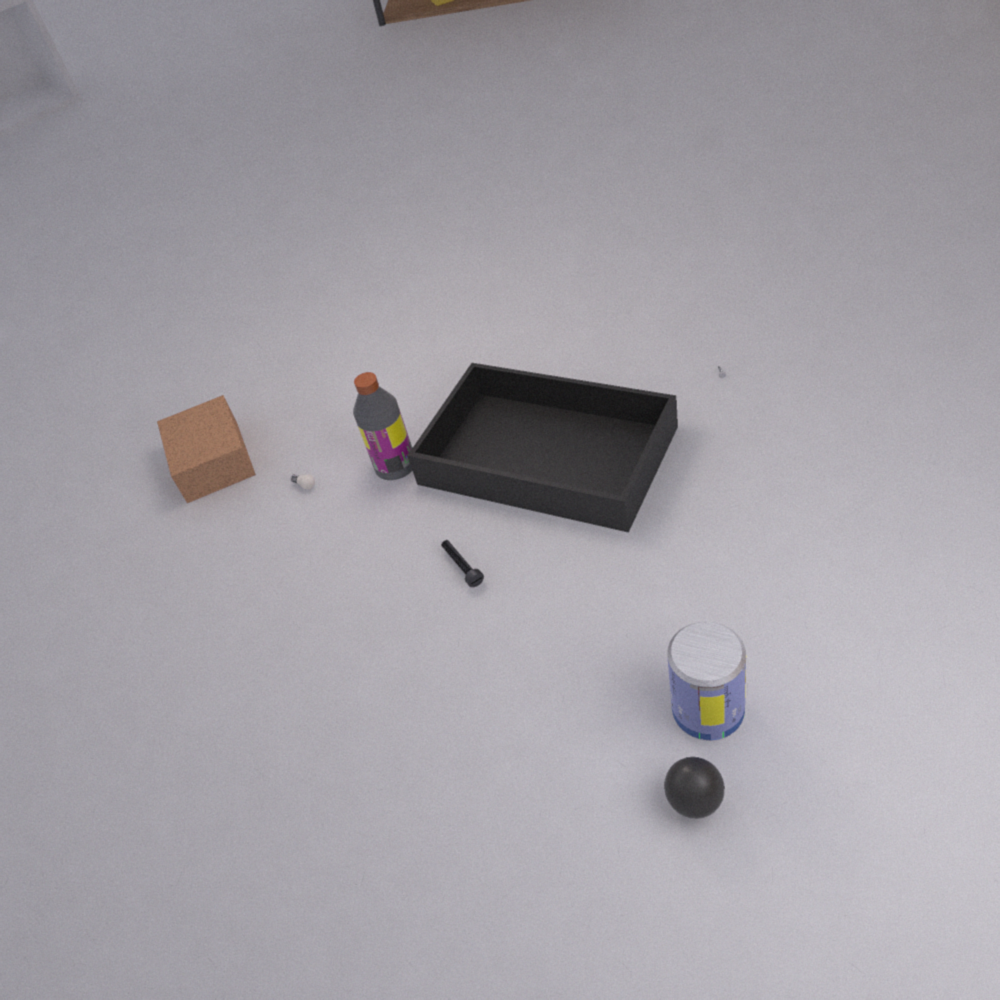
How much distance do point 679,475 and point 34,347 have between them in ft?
3.925

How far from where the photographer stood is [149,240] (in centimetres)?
191.0

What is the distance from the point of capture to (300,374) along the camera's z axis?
1512mm

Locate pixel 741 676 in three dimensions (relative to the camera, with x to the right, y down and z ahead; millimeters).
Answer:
(229, 167, 900)

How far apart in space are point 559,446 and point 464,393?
162 millimetres

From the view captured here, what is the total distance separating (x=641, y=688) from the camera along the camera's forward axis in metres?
1.019

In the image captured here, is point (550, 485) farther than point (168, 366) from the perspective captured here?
No

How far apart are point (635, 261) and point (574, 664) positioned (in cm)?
78.1

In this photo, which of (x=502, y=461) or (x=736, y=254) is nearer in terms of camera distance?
(x=502, y=461)

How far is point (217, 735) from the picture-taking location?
1.072 m

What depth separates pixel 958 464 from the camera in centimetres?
115.3

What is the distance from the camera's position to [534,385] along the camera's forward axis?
133.2cm

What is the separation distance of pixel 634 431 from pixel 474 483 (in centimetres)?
23.2

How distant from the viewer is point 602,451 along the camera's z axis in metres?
1.271

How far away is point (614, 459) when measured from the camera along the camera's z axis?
125.7 centimetres

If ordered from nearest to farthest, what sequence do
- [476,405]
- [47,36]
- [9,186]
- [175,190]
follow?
[476,405] → [175,190] → [9,186] → [47,36]

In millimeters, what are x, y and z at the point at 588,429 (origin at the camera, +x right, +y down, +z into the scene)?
(121, -97, 1305)
